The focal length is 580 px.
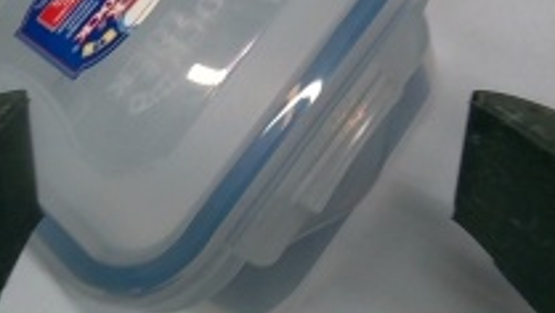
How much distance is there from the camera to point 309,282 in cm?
13.4

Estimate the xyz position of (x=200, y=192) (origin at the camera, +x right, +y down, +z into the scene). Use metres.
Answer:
(-0.013, 0.006, 0.098)

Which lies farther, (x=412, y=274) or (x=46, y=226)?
(x=412, y=274)

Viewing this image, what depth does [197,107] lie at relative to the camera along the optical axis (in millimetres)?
104

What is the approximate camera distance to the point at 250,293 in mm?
138

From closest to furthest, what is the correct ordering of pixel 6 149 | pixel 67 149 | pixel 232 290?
1. pixel 6 149
2. pixel 67 149
3. pixel 232 290

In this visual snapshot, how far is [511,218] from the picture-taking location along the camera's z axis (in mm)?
88

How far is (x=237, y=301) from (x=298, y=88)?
0.062 m

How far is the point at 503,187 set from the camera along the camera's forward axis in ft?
0.291

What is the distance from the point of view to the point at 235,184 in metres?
0.096

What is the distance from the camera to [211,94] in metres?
0.104

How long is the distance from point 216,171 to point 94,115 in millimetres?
32

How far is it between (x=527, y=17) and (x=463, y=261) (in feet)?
0.200

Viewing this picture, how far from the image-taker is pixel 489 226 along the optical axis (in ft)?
0.305

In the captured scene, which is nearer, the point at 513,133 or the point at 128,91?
the point at 513,133

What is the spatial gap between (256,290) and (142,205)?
0.153 feet

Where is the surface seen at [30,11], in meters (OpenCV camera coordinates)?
(-0.060, -0.035, 0.134)

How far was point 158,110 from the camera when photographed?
10.7 cm

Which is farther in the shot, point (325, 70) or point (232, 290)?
point (232, 290)

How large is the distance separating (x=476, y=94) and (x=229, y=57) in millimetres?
42

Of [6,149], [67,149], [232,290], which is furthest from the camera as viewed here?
[232,290]

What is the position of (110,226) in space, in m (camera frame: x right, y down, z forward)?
(-0.030, 0.013, 0.102)

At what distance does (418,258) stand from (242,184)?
0.050 meters
